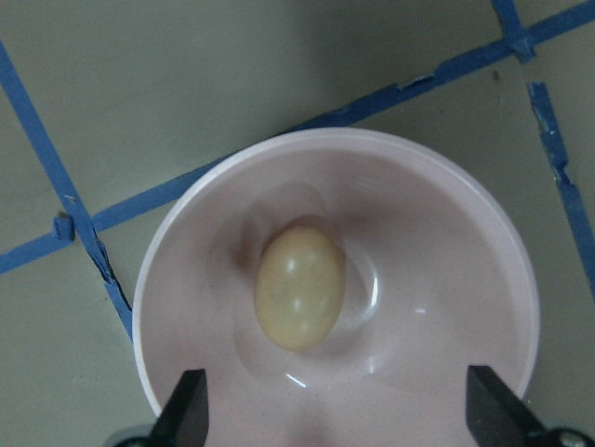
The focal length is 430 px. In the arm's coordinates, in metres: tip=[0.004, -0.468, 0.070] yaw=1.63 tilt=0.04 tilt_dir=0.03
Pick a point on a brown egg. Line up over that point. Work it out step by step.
Brown egg: at (298, 289)
Where the gripper would land: (327, 338)
Error right in the image ≈ -0.013 m
Error up in the image ≈ 0.024 m
Image right, in the arm's axes = (cos(yaw), sin(yaw)) = (cos(1.63), sin(1.63)) = (-0.059, 0.998)
Image up, in the arm's axes = (-sin(yaw), cos(yaw)) = (-0.998, -0.059)
Move = error right × image right + error up × image up = -0.013 × (-0.059, 0.998) + 0.024 × (-0.998, -0.059) = (-0.023, -0.014) m
Target = tip + move = (0.004, -0.468) + (-0.023, -0.014) = (-0.019, -0.482) m
Length of the move = √((-0.023)² + (-0.014)²) = 0.027 m
Lined up before the move (within 0.02 m)? 0.027 ≥ 0.02, so no
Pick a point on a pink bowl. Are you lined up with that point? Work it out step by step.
Pink bowl: at (446, 242)
Where the gripper would land: (327, 338)
Error right in the image ≈ 0.056 m
Error up in the image ≈ 0.042 m
Image right, in the arm's axes = (cos(yaw), sin(yaw)) = (cos(1.63), sin(1.63)) = (-0.059, 0.998)
Image up, in the arm's axes = (-sin(yaw), cos(yaw)) = (-0.998, -0.059)
Move = error right × image right + error up × image up = 0.056 × (-0.059, 0.998) + 0.042 × (-0.998, -0.059) = (-0.045, 0.053) m
Target = tip + move = (0.004, -0.468) + (-0.045, 0.053) = (-0.041, -0.415) m
Length of the move = √((-0.045)² + 0.053²) = 0.070 m
Lined up (within 0.02 m)? 0.070 ≥ 0.02, so no
